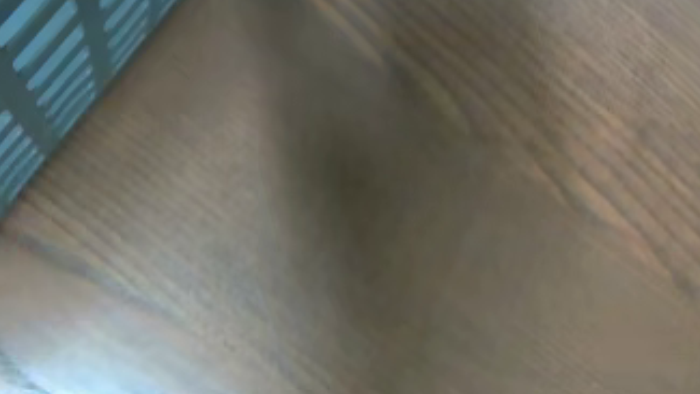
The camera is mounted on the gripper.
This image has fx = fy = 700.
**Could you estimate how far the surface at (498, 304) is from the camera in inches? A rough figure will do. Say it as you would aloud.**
Sixteen inches

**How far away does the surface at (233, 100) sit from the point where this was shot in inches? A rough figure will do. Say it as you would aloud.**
Sixteen inches

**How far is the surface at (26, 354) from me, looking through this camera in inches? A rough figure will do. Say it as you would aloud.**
Fourteen inches

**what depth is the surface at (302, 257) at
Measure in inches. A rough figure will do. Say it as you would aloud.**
Fifteen inches

